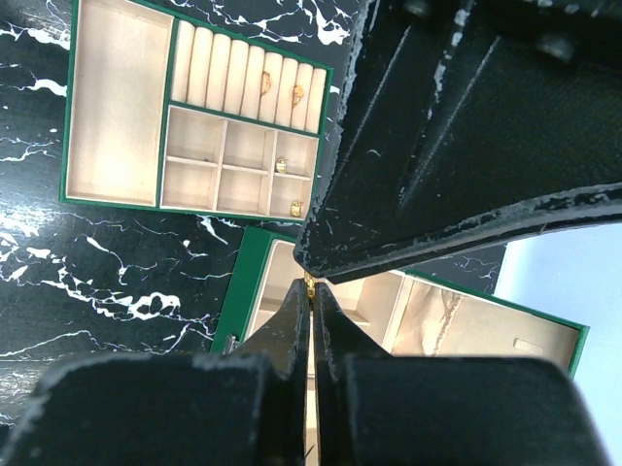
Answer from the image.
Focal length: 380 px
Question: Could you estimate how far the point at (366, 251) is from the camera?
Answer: 98 mm

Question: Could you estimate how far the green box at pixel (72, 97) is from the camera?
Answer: 271 mm

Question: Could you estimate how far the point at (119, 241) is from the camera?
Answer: 318 mm

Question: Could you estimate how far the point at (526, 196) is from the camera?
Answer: 71 mm

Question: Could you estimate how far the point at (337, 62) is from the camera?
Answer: 396 mm

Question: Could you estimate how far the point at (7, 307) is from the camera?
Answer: 286 mm

